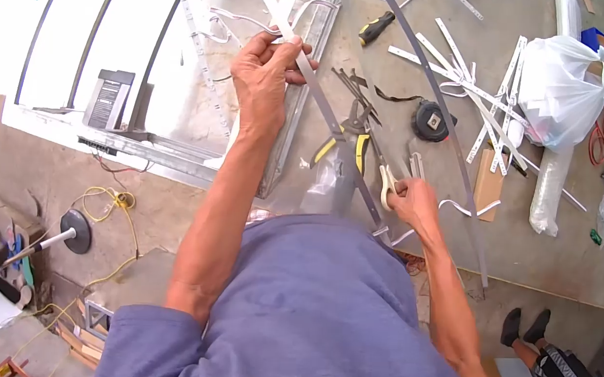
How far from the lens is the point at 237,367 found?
0.657ft

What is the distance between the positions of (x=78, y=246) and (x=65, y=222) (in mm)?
168

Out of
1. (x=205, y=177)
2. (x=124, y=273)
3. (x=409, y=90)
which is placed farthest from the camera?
(x=124, y=273)

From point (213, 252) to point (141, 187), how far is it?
49.68 inches

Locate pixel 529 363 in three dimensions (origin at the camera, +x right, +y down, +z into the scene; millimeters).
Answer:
(1237, 923, 1053)

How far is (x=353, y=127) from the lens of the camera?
0.575m

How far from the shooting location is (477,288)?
134.2cm

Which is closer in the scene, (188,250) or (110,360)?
(110,360)

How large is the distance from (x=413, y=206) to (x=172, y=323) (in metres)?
0.391

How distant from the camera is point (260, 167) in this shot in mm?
361

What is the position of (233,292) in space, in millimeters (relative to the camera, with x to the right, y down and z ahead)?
(-84, 127, 347)

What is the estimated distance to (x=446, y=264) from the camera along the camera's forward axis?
416mm

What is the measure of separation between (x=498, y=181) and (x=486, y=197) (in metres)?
0.047

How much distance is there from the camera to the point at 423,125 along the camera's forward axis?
0.543 meters

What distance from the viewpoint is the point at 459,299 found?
39.0cm

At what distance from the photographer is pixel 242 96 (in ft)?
1.077

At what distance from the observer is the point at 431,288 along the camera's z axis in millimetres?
433

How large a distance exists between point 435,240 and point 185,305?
1.208 ft

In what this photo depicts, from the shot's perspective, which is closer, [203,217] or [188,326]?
[188,326]

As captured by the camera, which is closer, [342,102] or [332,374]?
[332,374]

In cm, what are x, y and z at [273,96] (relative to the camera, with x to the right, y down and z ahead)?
(-3.2, -10.2, 31.9)

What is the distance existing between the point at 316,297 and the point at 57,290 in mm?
2072

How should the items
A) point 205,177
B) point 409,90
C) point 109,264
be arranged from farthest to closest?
point 109,264, point 409,90, point 205,177
